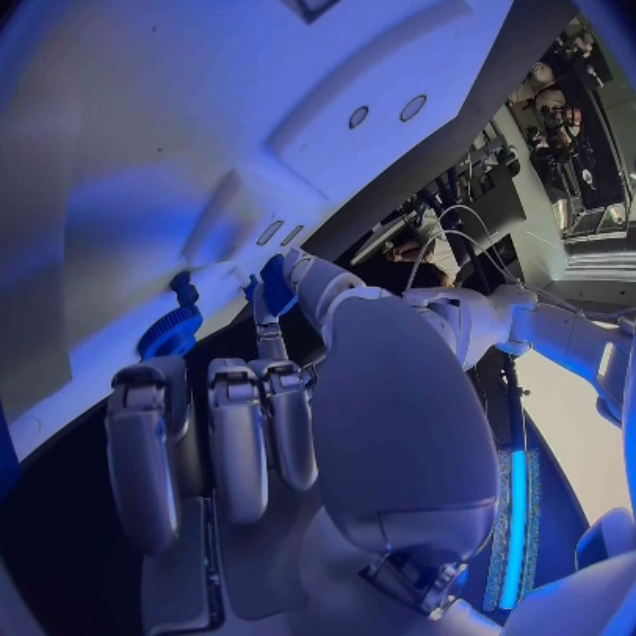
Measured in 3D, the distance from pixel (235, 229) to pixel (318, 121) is 2.6 in.
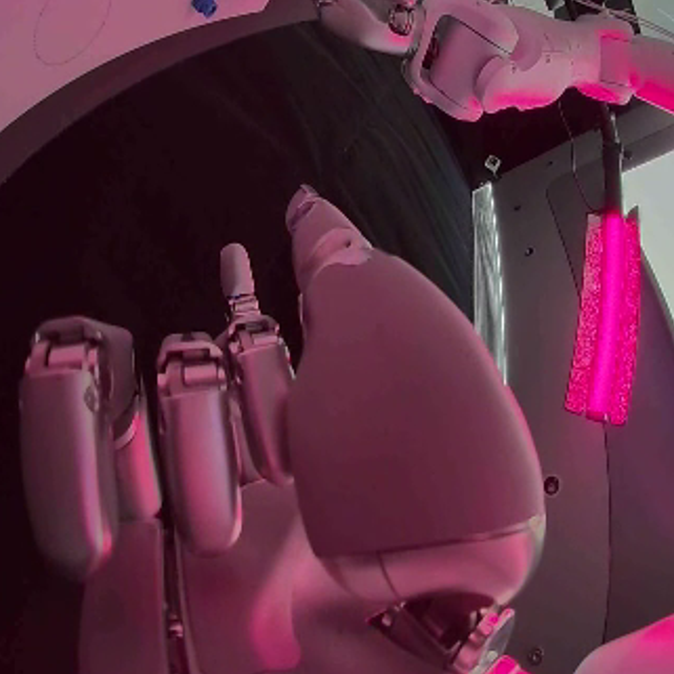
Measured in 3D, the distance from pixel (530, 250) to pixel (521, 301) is 17.0 in.
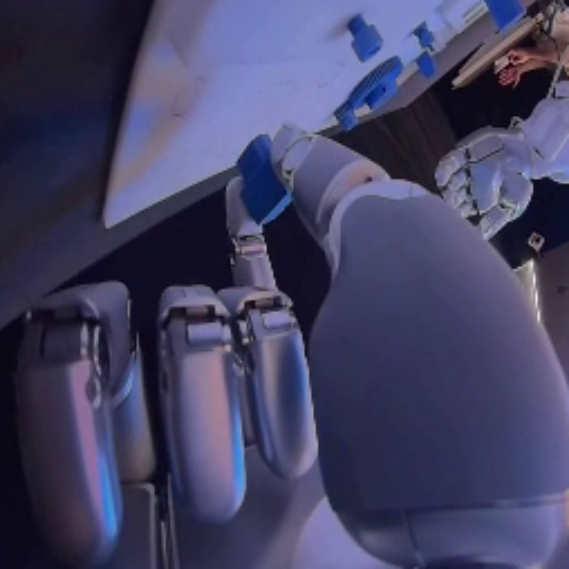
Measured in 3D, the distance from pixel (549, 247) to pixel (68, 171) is 143.1 in.
